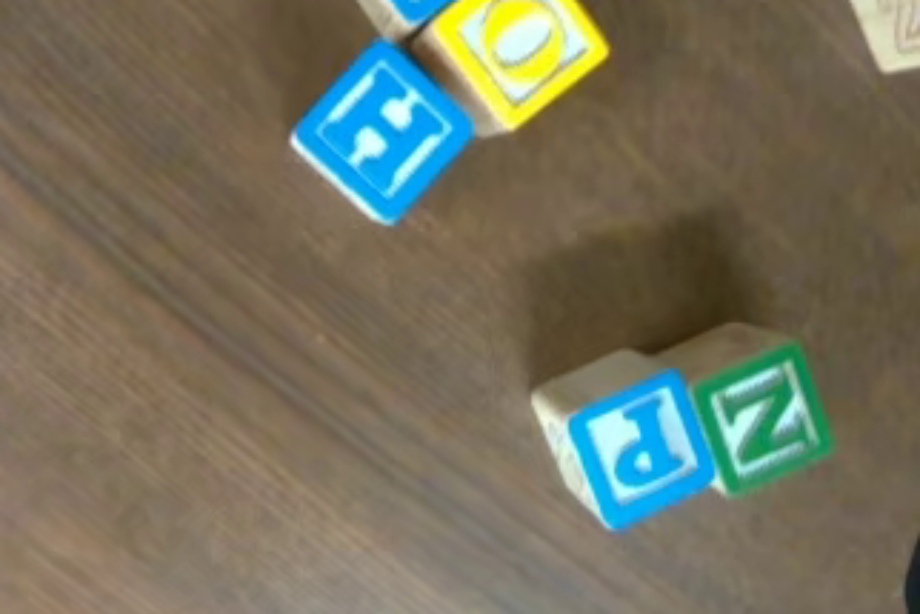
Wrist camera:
[request] From the viewpoint of the camera, is the blue-faced cube @ x=384, y=132 to the right or left of the blue block @ x=644, y=455?
[reply] Left.
[request] quick one: in the image, would the blue-faced cube @ x=384, y=132 go down or up to get to the blue block @ x=644, y=455?
[reply] Down.
